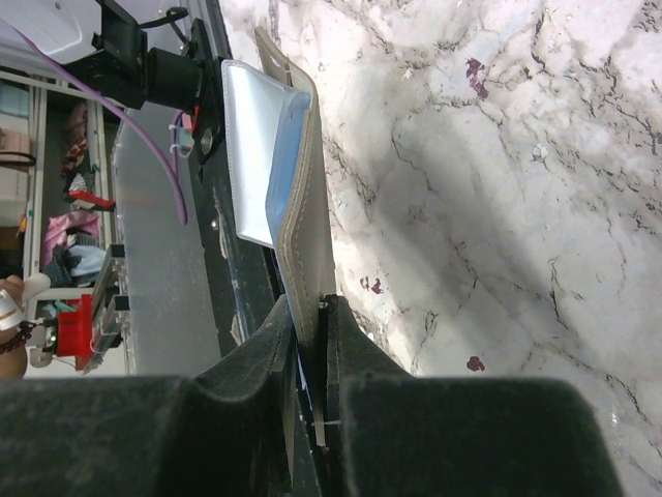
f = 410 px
Figure out whether the light-blue credit card near (284, 171) or the spot at pixel (614, 215) is nearer the camera. The light-blue credit card near (284, 171)
How far does the camera sit from the spot at pixel (401, 321)? In centimeters, please. 24.2 cm
does the spot at pixel (490, 267) sit closer to the lens than the spot at pixel (74, 28) does
True or false? True
The spot at pixel (189, 95) and the spot at pixel (106, 35): which of them is farther from the lens? The spot at pixel (189, 95)
How far apart are the spot at pixel (74, 28) and the light-blue credit card near (284, 171) in real space, point to point? In centimeters, please. 38.7 cm
How far is the spot at pixel (196, 397) from me, looking through this camera? In centimeters, please. 4.0 cm
Tell me the distance between the spot at pixel (189, 95) and the spot at pixel (490, 267). In centimeters, please. 42.9 cm
How far does the spot at pixel (106, 35) sit from the spot at pixel (196, 397)? In centimeters, please. 47.4 cm
